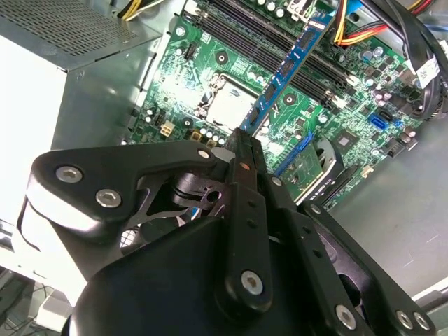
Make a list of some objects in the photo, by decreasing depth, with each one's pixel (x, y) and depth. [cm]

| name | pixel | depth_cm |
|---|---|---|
| green expansion card | [346, 110] | 26.5 |
| black cable bundle | [421, 46] | 17.2 |
| metal power supply | [72, 73] | 13.7 |

